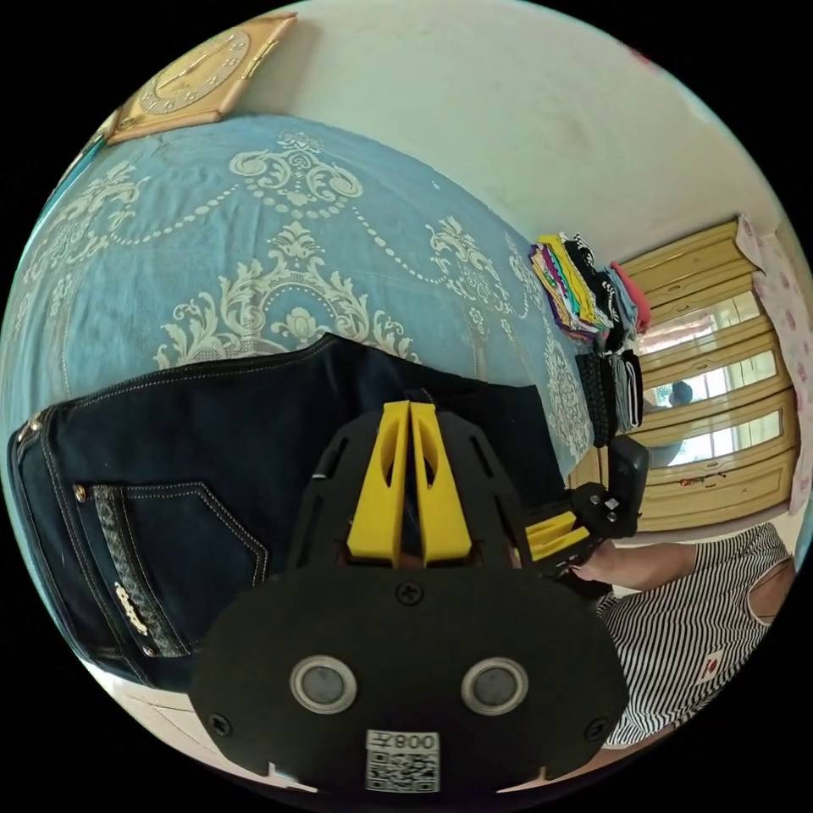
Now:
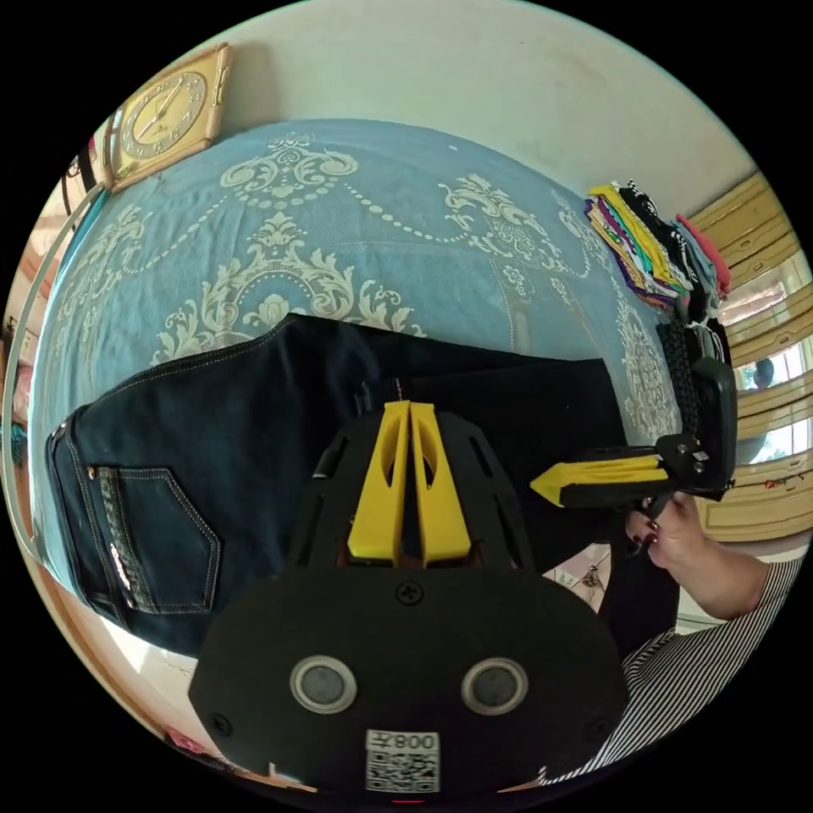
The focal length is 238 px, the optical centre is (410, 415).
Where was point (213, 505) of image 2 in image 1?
[264, 515]
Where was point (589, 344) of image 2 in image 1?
[525, 373]
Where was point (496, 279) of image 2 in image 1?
[465, 319]
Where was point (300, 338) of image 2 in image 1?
[341, 356]
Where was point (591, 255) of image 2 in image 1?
[530, 297]
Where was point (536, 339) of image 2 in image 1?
[490, 369]
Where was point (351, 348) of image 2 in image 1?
[380, 371]
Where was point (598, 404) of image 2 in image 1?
[534, 419]
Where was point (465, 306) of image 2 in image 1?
[446, 341]
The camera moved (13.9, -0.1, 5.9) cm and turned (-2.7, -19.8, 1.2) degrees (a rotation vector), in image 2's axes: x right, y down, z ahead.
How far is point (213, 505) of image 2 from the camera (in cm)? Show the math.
In image 1: (264, 515)
Lens distortion: too large to triangulate
Estimated depth ≈ 19.1 cm
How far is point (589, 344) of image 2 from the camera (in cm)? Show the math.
In image 1: (525, 373)
Lens distortion: too large to triangulate
Estimated depth ≈ 45.5 cm
